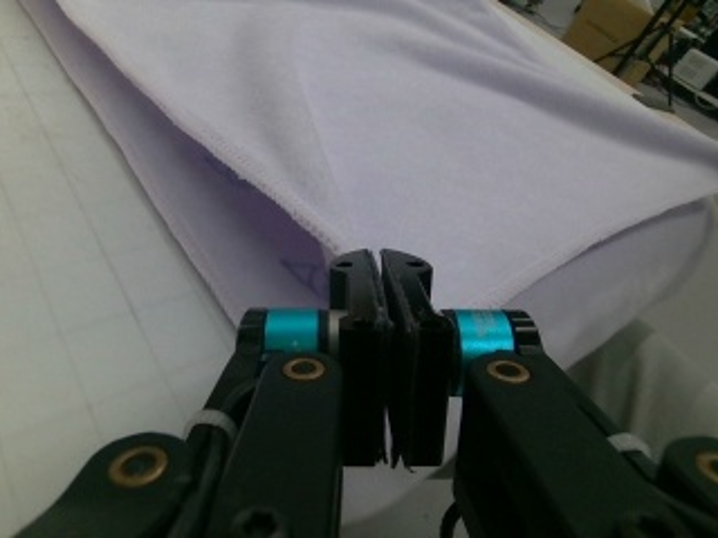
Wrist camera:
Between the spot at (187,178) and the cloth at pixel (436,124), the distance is 5.1in.
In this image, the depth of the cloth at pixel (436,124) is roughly 9.8in.
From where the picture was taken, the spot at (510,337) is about 3.2in away.
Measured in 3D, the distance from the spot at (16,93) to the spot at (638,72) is 123.1in.
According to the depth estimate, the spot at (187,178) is 7.1in from the camera.
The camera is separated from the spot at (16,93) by 7.5in.
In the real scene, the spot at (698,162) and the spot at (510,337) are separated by 12.6in, point to point.
